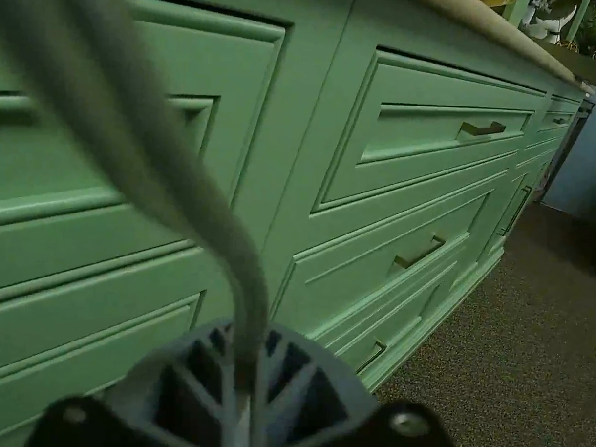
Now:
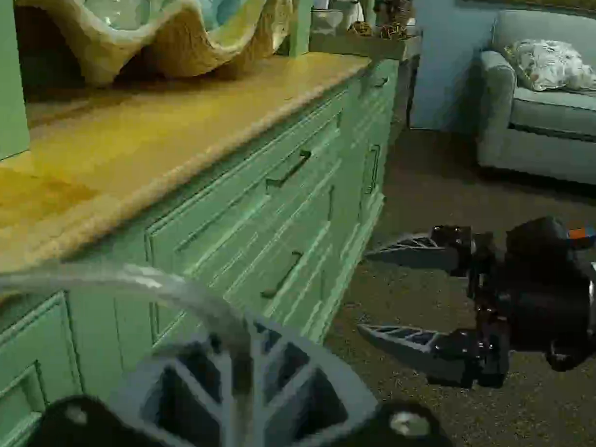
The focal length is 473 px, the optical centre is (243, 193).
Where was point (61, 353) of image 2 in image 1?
[241, 119]
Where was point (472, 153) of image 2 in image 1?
out of view
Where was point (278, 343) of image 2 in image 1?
on the gripper
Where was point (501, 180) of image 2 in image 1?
out of view
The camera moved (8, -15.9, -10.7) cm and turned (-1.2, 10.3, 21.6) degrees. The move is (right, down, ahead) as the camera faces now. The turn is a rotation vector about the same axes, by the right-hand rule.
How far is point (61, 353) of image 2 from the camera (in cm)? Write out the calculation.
In image 1: (241, 119)
Lens distortion: small
With the camera's turn undone = (241, 119) rotated by (1.2, -10.3, -21.6) degrees = (127, 130)
Parallax in y = 130 - 353 = -223 px
Pixels from centre = 130 - 193 = -63 px
Depth = (focal length × move down - pixels from centre × move ahead) / parallax = (473 × (-15.9) - (-63) × (-10.7)) / (-223) = (-7520.7 - 674.1) / (-223) = -8194.8 / (-223) = 36.7 cm
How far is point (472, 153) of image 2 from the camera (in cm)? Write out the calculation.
In image 1: out of view, so can't triangulate
Depth ≈ 291.1 cm
